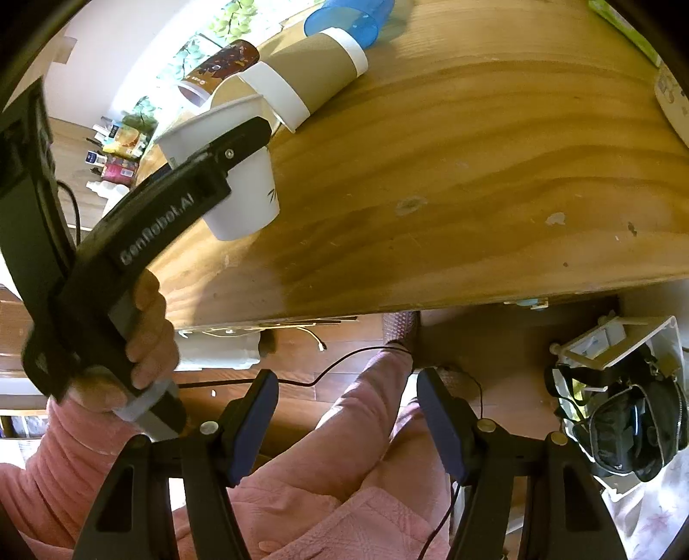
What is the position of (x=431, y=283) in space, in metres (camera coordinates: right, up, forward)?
(0.042, 0.010, 0.130)

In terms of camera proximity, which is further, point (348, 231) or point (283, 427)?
point (283, 427)

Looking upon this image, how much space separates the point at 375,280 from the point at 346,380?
84.9 cm

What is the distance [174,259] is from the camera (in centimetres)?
25.8

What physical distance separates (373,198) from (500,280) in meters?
0.084

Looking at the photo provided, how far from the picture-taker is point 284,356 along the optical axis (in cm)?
107.3

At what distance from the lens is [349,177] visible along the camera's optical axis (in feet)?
0.513

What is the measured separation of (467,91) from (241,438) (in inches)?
8.73

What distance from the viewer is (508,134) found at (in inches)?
4.34

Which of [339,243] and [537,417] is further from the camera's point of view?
[537,417]

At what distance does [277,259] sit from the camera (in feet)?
0.586

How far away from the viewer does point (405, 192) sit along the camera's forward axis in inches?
5.47

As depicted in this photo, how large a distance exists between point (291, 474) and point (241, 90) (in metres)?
0.416

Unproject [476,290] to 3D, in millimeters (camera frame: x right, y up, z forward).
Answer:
(62, 6, 120)

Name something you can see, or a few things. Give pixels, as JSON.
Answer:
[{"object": "dark bag", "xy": [625, 414]}]

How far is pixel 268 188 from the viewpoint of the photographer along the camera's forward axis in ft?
0.475

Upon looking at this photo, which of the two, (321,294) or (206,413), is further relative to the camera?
(206,413)

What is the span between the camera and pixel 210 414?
1.343 m
